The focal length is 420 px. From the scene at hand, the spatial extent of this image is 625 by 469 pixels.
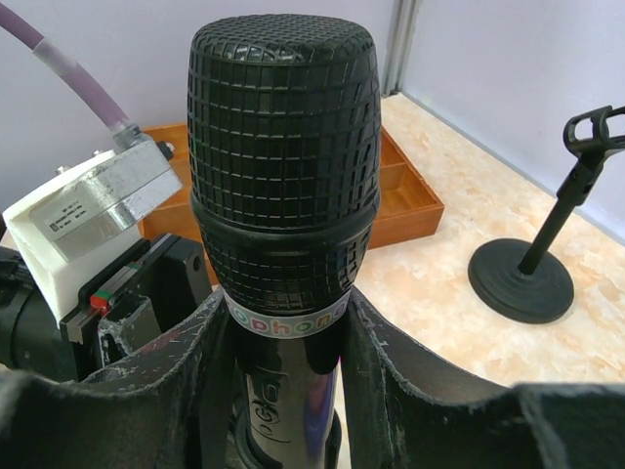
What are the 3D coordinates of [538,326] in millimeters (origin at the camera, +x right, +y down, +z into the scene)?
(232, 95, 437)

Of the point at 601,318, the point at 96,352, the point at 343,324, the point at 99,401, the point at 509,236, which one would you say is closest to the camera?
the point at 99,401

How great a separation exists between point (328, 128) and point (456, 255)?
0.453 metres

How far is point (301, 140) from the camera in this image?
75mm

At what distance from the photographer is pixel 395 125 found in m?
0.670

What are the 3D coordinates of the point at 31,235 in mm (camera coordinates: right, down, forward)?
(-100, 1, 146)

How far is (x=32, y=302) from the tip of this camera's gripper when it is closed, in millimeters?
125

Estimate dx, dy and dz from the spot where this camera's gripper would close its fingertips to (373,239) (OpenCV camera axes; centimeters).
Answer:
(7.7, -1.5, 33.5)

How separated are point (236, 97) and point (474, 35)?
0.691 metres

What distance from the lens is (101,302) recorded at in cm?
16.6

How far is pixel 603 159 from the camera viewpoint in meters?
0.351

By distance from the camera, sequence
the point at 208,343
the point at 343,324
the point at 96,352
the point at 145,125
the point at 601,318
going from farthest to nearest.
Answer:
1. the point at 145,125
2. the point at 601,318
3. the point at 96,352
4. the point at 343,324
5. the point at 208,343

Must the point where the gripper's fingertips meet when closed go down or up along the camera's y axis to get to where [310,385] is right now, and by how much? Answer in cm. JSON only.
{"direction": "down", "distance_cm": 2.1}

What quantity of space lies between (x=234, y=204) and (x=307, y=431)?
0.272 ft

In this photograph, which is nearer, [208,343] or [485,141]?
[208,343]

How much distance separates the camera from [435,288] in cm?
46.2

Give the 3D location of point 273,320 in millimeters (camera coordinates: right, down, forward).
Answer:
(-9, 21, 102)

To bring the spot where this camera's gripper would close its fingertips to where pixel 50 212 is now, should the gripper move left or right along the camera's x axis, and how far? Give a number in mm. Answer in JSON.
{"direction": "left", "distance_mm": 83}

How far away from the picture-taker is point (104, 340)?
0.160 meters

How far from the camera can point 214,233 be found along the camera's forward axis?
0.294 ft

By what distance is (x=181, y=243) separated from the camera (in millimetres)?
208

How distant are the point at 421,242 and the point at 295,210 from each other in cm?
44.5

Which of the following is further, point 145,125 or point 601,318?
point 145,125

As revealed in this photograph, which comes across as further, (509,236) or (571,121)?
(509,236)

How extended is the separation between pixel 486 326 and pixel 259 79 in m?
0.427

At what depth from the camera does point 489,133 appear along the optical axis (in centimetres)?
68.5

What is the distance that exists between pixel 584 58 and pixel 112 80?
0.597 m
